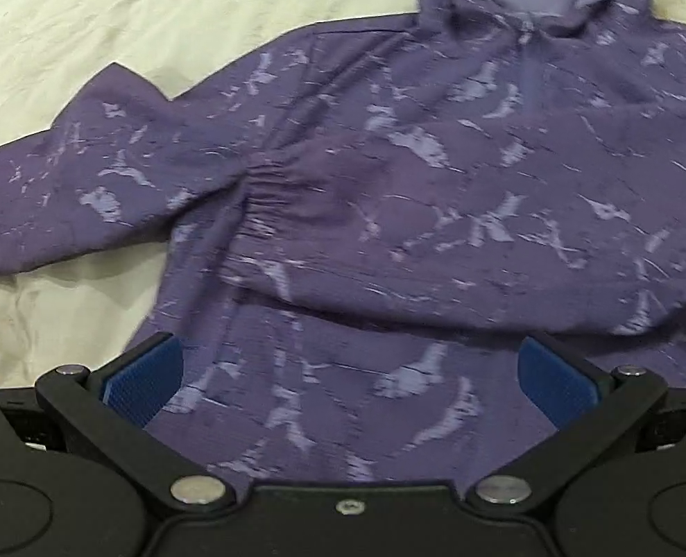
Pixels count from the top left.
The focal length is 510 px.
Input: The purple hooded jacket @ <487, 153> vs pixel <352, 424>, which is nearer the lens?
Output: pixel <352, 424>
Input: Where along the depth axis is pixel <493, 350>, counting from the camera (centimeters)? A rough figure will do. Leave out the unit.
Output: 24
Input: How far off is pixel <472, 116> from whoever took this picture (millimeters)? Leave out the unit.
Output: 310
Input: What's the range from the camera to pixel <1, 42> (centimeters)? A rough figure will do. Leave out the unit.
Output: 51
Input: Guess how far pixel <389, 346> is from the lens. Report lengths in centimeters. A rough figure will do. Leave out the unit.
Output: 26
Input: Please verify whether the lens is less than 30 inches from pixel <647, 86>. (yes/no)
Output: Yes
